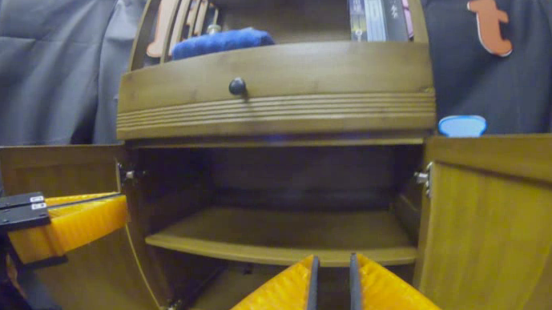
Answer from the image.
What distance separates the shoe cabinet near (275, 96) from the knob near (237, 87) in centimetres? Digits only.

5.4

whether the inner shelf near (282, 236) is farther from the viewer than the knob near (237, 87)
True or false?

true

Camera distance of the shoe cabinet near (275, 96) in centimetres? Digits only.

34.2

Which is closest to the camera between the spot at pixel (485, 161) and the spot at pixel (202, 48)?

spot at pixel (485, 161)

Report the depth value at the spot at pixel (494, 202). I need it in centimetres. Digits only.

16.3

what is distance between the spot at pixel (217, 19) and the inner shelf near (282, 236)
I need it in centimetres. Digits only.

83.0

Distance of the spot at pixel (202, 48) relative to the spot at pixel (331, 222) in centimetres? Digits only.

47.2

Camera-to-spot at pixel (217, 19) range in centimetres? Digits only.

80.0

